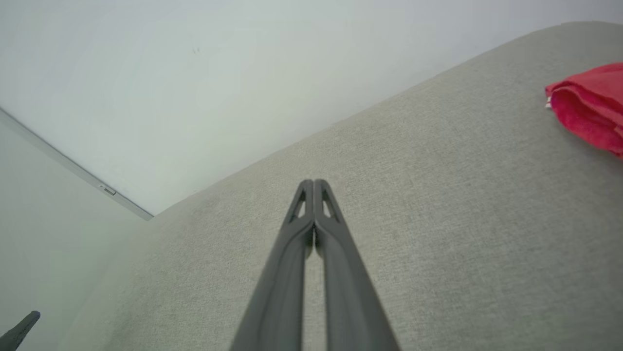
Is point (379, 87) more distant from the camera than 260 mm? Yes.
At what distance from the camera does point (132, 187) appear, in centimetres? 88.7 cm.
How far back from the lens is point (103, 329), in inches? 14.7 in.
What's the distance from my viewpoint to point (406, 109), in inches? 14.3 in.
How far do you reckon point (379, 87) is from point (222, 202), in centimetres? 44.7 cm.
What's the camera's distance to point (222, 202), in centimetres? 46.5 cm.
